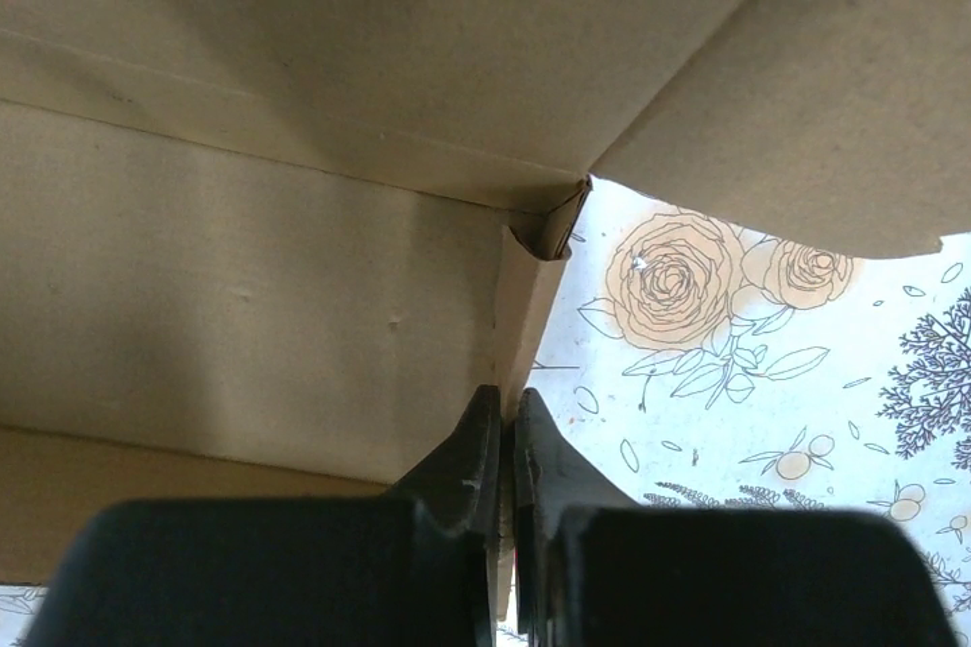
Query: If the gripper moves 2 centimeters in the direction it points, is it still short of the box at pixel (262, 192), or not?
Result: yes
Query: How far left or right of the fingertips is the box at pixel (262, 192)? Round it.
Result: Estimate: 6 centimeters left.
